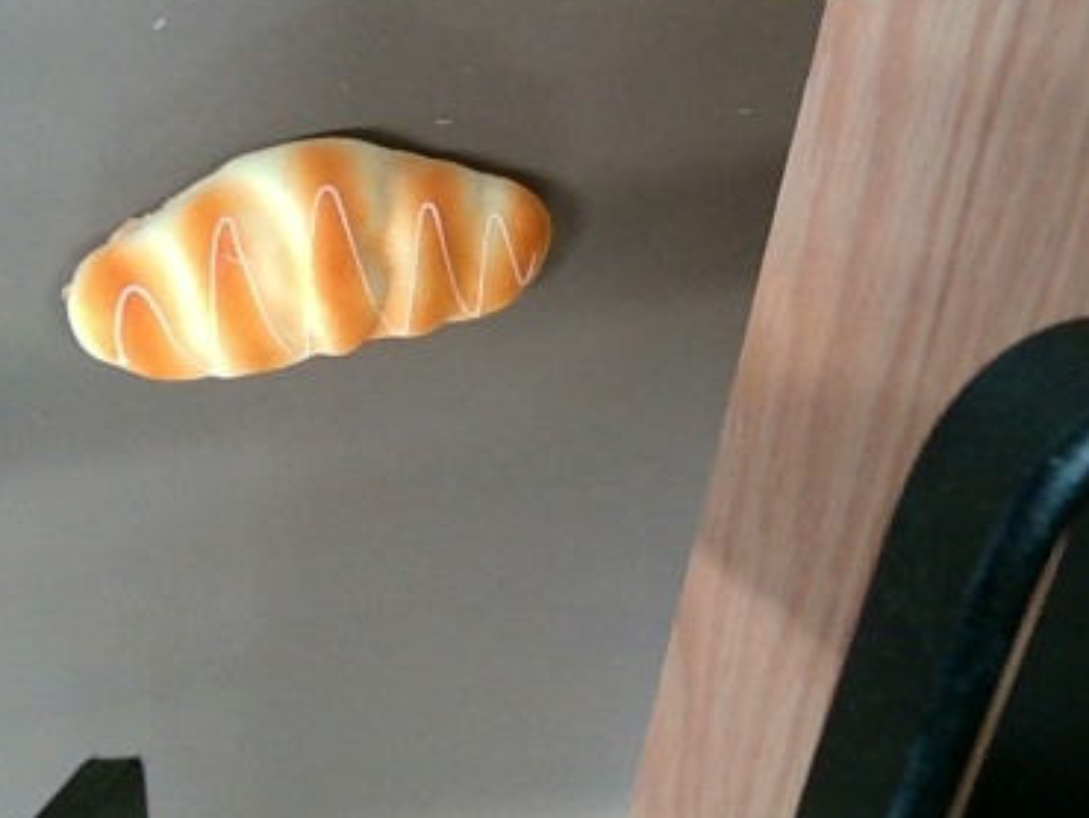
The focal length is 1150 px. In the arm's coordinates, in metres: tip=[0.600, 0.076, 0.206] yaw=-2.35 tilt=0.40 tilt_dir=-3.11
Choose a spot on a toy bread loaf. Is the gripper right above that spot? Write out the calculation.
Toy bread loaf: at (307, 257)
Going straight down, the gripper lands at: (329, 295)
Offset right in the picture ≈ -0.005 m
Offset up in the picture ≈ 0.011 m
Picture right, in the arm's axes = (cos(yaw), sin(yaw)) = (cos(-2.35), sin(-2.35)) = (-0.703, -0.711)
Picture up, in the arm's axes = (-sin(yaw), cos(yaw)) = (0.711, -0.703)
Move = offset right · picture right + offset up · picture up = -0.005 · (-0.703, -0.711) + 0.011 · (0.711, -0.703) = (0.011, -0.004) m
Target = tip + move = (0.600, 0.076) + (0.011, -0.004) = (0.611, 0.072) m
Distance to move = √(0.011² + (-0.004)²) = 0.012 m
Lined up (within 0.02 m)? 0.012 < 0.02, so yes
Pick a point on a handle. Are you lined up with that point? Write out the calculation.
Handle: at (993, 513)
Going straight down, the gripper lands at: (329, 295)
Offset right in the picture ≈ 0.035 m
Offset up in the picture ≈ 0.061 m (measured in the arm's xy plane; from this camera angle, the point appears below the landing spot)
Picture right, in the arm's axes = (cos(yaw), sin(yaw)) = (cos(-2.35), sin(-2.35)) = (-0.703, -0.711)
Picture up, in the arm's axes = (-sin(yaw), cos(yaw)) = (0.711, -0.703)
Move = offset right · picture right + offset up · picture up = 0.035 · (-0.703, -0.711) + 0.061 · (0.711, -0.703) = (0.019, -0.068) m
Target = tip + move = (0.600, 0.076) + (0.019, -0.068) = (0.619, 0.008) m
Distance to move = √(0.019² + (-0.068)²) = 0.071 m
Lined up (within 0.02 m)? 0.071 ≥ 0.02, so no
